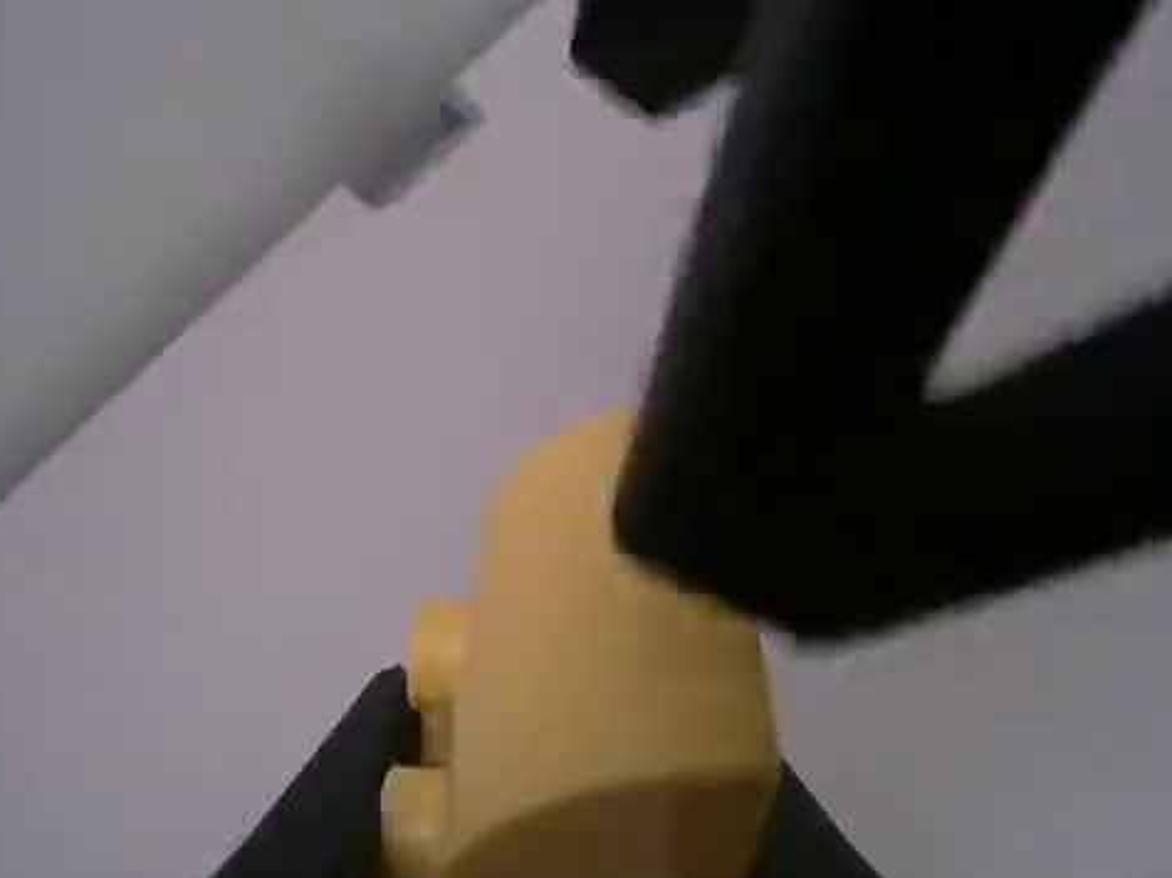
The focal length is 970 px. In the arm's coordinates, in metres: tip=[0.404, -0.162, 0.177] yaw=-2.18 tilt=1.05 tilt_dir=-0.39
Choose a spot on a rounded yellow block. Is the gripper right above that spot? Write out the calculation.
Rounded yellow block: pixel (616, 713)
Spot straight below the gripper: (545, 715)
Error right in the image ≈ 0.019 m
Error up in the image ≈ -0.009 m
Image right, in the arm's axes = (cos(yaw), sin(yaw)) = (cos(-2.18), sin(-2.18)) = (-0.572, -0.820)
Image up, in the arm's axes = (-sin(yaw), cos(yaw)) = (0.820, -0.572)
Move = error right × image right + error up × image up = 0.019 × (-0.572, -0.820) + (-0.009) × (0.820, -0.572) = (-0.018, -0.010) m
Target = tip + move = (0.404, -0.162) + (-0.018, -0.010) = (0.386, -0.172) m
Distance to move = √((-0.018)² + (-0.010)²) = 0.021 m
Lined up (within 0.02 m)? 0.021 ≥ 0.02, so no
